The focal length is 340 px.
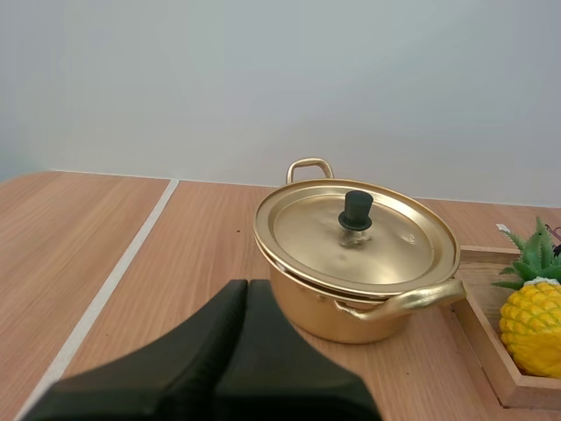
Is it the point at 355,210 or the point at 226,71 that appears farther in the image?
the point at 226,71

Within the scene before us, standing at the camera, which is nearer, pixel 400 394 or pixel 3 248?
pixel 400 394

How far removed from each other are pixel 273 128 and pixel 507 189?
35.1cm

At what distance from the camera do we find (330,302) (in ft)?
0.769

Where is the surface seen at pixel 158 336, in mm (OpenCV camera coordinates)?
(-101, 99, 265)

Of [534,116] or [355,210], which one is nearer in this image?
[355,210]

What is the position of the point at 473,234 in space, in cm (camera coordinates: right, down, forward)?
(23.7, 3.2, 42.9)

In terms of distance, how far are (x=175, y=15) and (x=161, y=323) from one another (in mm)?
331

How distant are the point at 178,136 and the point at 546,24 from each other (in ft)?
1.507

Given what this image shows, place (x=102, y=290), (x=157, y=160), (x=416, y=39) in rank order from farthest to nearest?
1. (x=157, y=160)
2. (x=416, y=39)
3. (x=102, y=290)

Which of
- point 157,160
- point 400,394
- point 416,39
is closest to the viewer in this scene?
point 400,394

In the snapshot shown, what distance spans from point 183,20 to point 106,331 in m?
0.335

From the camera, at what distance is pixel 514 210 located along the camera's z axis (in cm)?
49.4

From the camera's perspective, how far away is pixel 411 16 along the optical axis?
379mm

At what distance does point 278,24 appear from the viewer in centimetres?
38.6

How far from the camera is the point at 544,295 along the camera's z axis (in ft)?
0.804

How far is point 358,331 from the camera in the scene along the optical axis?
0.256 metres

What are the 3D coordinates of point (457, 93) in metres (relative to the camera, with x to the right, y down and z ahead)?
(0.214, -0.146, 0.424)

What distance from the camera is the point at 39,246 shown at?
34.5 centimetres

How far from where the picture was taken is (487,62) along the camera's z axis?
0.404 meters

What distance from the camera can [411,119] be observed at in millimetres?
443

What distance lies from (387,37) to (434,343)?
329mm

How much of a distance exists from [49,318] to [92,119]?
0.283 metres
